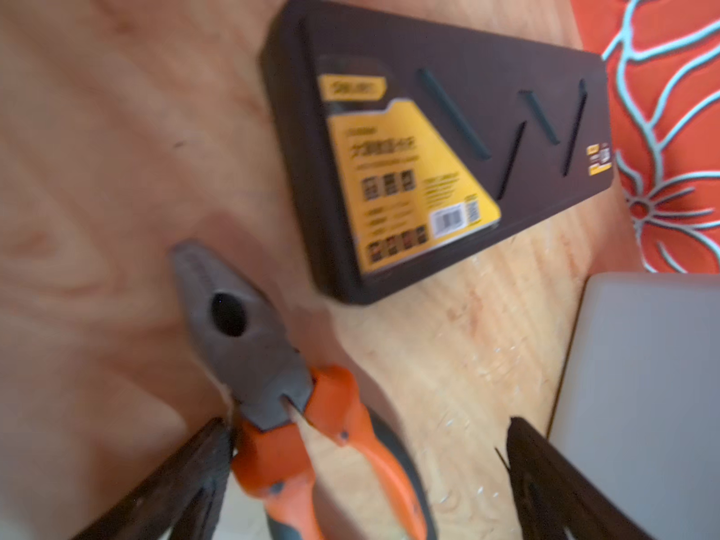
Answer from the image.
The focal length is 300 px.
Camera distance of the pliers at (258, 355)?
Around 88 mm
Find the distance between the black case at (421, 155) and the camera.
Around 110 mm
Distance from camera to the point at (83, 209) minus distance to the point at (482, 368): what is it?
Around -99 mm
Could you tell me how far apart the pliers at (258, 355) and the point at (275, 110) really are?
Around 75 mm
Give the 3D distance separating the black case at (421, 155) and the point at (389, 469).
Around 113 mm
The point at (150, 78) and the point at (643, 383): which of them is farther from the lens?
The point at (643, 383)
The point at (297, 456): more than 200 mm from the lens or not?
Nope
